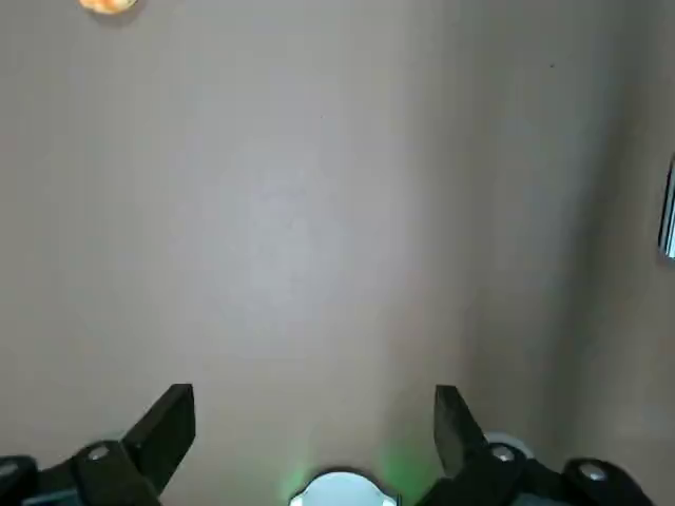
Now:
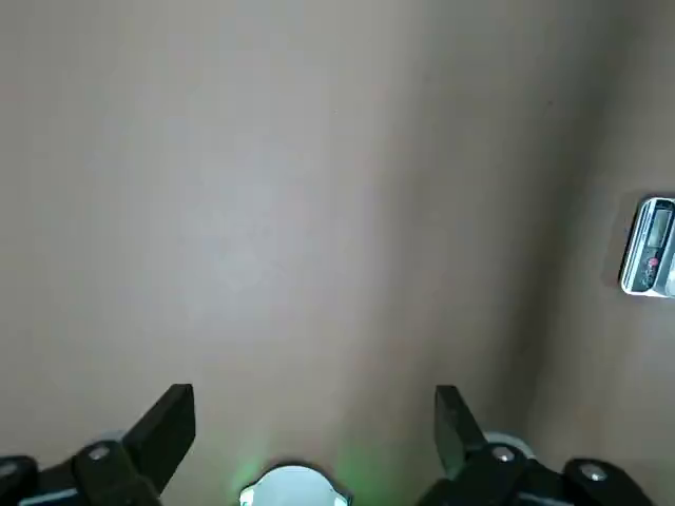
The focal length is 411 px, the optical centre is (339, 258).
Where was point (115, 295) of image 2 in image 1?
[146, 326]
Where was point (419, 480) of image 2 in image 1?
hidden
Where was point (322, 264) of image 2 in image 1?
[337, 272]
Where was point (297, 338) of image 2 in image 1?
[324, 348]
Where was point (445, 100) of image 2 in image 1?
[439, 85]
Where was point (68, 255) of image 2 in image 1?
[98, 294]
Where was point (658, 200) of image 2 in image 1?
out of view
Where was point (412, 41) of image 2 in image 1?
[395, 29]
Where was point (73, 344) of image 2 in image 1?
[117, 375]
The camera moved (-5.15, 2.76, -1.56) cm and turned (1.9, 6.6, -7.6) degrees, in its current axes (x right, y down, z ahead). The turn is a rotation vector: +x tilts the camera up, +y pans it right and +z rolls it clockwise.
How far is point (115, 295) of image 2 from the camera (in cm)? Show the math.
Same point in image 1: (146, 326)
Lens distortion: small
Corrected for the turn = (146, 326) rotated by (-1.9, -6.6, 7.6) degrees = (75, 314)
Disparity in x = 75 - 115 = -40 px
Pixels from centre = 75 - 339 = -264 px
Depth = (focal length * move right - pixels from centre * move ahead) / disparity = (411 * (-5.15) - (-264) * (-1.56)) / (-40) = (-2116.65 - 411.84) / (-40) = -2528.49 / (-40) = 63.2 cm
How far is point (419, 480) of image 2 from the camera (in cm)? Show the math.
Same point in image 1: hidden, so can't triangulate
Depth ~ 72.3 cm
